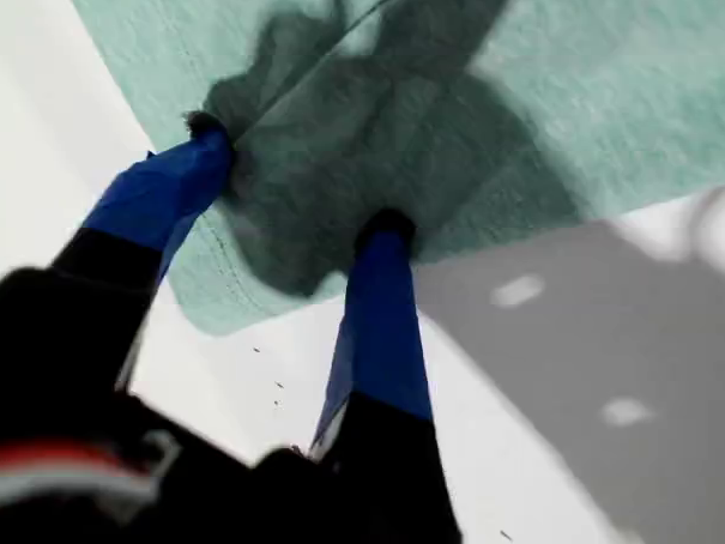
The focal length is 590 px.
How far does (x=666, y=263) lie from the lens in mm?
114

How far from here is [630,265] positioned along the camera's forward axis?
11.7cm

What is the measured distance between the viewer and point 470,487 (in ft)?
0.587

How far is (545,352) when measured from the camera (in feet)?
0.451

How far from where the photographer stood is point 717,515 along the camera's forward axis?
0.460 ft

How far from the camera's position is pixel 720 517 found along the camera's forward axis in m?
0.140

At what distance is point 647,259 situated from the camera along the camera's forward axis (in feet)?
0.377

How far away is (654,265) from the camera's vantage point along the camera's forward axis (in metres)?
0.115

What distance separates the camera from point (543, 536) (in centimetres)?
17.6
